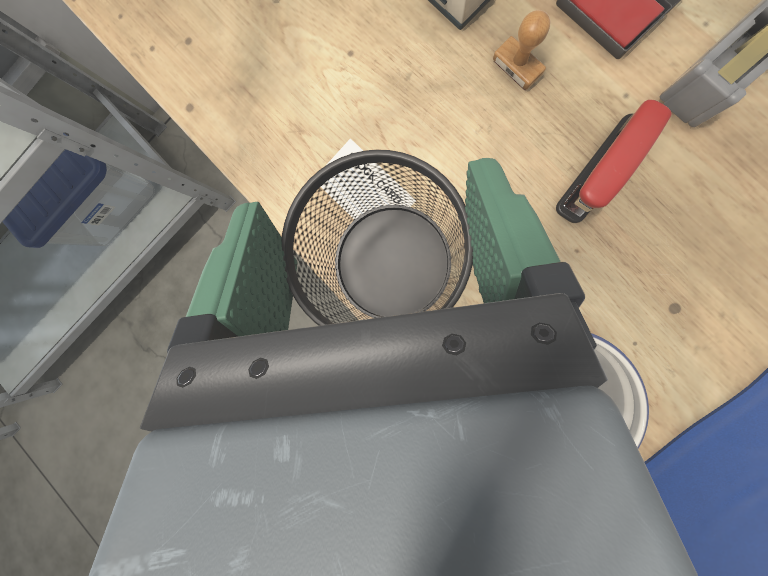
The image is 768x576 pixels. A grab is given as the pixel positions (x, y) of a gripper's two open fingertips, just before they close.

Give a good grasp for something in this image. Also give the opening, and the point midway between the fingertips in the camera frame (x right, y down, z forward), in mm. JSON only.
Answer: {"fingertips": [[497, 37], [558, 47]], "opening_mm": 69, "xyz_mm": [166, -283, 352]}

